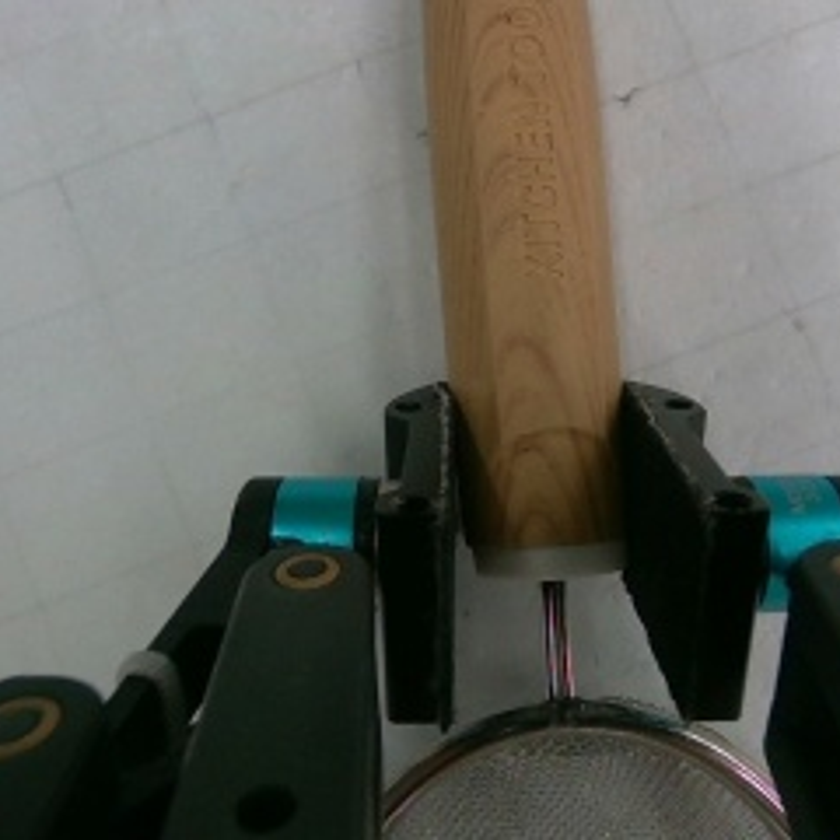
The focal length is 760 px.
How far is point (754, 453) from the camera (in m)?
0.109
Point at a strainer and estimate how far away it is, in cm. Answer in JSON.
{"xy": [575, 768], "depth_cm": 8.9}
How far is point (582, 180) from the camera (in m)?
0.086
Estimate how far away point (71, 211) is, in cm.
11.1
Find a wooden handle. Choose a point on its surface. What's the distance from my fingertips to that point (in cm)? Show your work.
Where the fingertips would meet: pixel (517, 463), depth ≈ 11.2 cm
Wooden handle: pixel (512, 82), depth ≈ 8.5 cm
Forward = object depth − fingertip depth = 8.5 − 11.2 = -2.7 cm
Right of the fingertips ≈ -0.3 cm
Down from the fingertips ≈ -4.4 cm
Straight-line distance = √(forward² + right² + down²) = √((-2.7)² + (-0.3)² + (-4.4)²) = 5.2 cm
